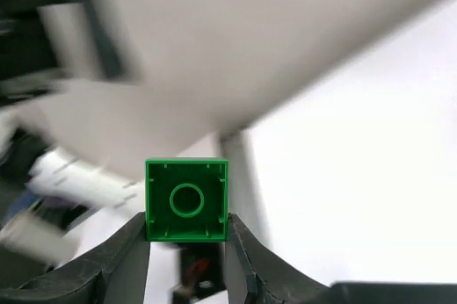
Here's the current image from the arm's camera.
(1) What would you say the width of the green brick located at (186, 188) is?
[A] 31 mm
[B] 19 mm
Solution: [A]
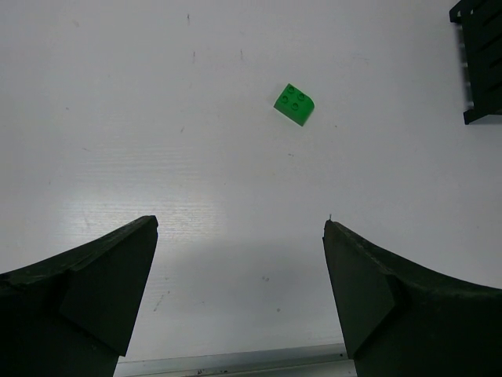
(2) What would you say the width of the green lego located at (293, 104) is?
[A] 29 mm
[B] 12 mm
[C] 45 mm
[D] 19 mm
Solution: [C]
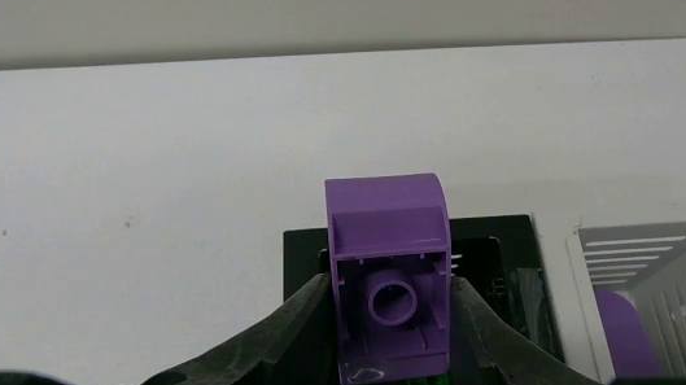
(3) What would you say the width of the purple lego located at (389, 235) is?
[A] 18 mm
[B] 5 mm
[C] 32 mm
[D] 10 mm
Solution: [C]
